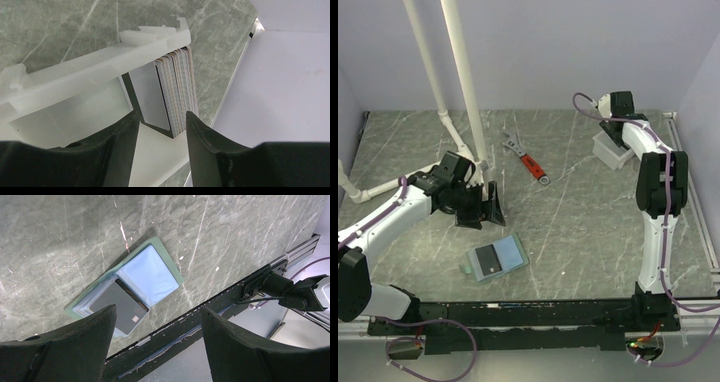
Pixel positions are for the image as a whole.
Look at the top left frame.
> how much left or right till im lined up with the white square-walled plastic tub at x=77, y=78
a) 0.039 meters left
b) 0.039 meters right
a
